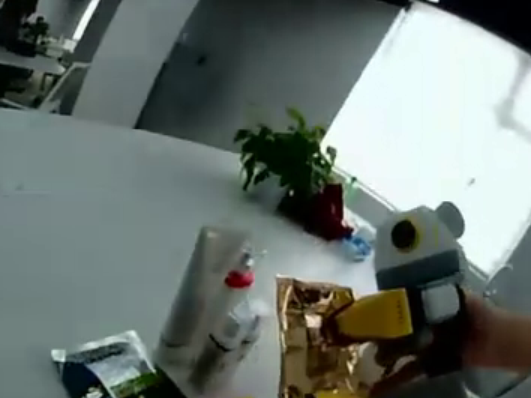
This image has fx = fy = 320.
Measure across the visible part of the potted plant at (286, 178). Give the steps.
Physical size: about 32.0 cm
Opposite edges: (243, 186), (331, 170)
Size in pixels = sqrt((331 - 243)^2 + (186 - 170)^2) = 89 px
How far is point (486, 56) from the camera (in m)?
1.741
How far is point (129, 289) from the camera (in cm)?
42.5
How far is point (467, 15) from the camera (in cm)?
173.8
